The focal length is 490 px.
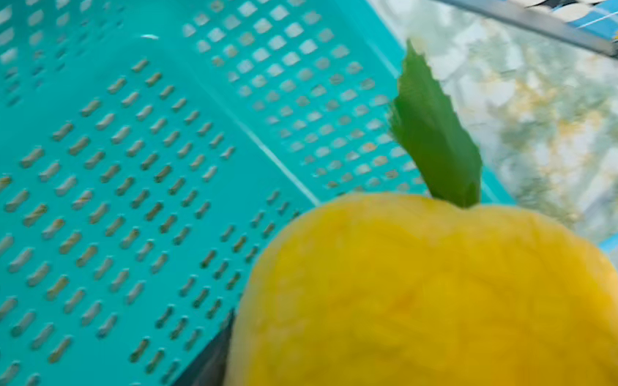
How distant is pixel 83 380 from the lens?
0.267 metres

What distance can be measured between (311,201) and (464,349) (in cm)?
26.2

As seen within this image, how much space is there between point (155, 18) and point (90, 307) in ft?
0.443

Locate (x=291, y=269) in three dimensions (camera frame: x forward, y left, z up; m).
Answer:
(0.082, 0.002, -0.010)

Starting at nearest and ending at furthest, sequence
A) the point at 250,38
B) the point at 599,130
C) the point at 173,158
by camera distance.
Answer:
the point at 250,38
the point at 173,158
the point at 599,130

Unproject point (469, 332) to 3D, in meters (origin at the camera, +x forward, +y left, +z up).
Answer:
(0.071, -0.023, -0.018)

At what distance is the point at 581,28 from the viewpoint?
58.9 centimetres

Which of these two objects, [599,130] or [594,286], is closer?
[594,286]

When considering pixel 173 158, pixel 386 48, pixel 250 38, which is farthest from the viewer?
pixel 173 158

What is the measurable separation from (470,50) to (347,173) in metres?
0.209

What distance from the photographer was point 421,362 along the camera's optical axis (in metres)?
0.071

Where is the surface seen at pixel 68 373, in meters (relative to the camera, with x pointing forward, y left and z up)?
(0.264, 0.099, -0.068)

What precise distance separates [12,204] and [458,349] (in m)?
0.235

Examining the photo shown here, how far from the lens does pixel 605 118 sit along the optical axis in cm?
56.4

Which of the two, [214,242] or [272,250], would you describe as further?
[214,242]

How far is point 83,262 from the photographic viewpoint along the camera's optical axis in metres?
0.268

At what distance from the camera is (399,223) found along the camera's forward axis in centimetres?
7.9

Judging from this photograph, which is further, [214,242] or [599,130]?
[599,130]

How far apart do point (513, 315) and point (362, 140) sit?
21.5 centimetres

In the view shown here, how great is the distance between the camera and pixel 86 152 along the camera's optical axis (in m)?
0.270

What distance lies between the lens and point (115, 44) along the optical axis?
0.908ft

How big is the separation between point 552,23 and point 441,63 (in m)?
0.246

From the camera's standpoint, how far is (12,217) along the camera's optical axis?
255mm
